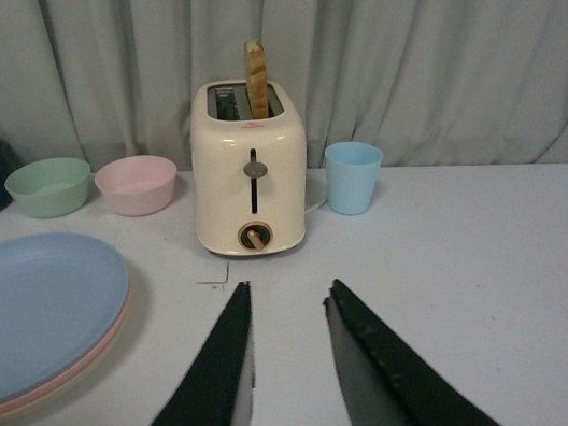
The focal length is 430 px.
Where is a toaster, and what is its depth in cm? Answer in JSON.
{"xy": [249, 160], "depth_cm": 44.6}
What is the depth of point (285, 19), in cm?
56.9
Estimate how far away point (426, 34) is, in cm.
59.0
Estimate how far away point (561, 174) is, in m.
0.686
